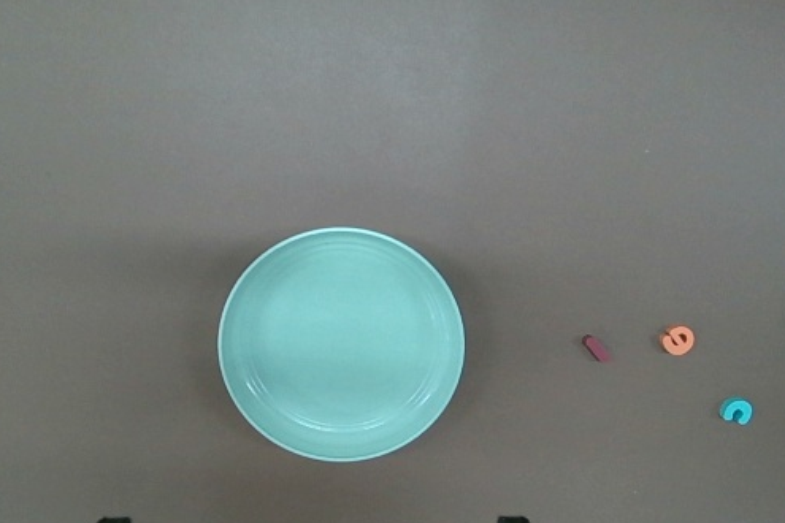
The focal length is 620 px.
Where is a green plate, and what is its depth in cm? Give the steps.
Position in the image: (341, 343)
Edge pixels: (219, 344), (463, 344)
Apparent span = 463 - 219 = 244 px
Actual span ≈ 19.6 cm
Depth = focal length · actual span / apparent span = 620 · 19.6 / 244 = 49.8 cm
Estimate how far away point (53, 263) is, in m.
0.500
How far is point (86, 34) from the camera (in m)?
0.459
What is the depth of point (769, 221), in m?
0.502
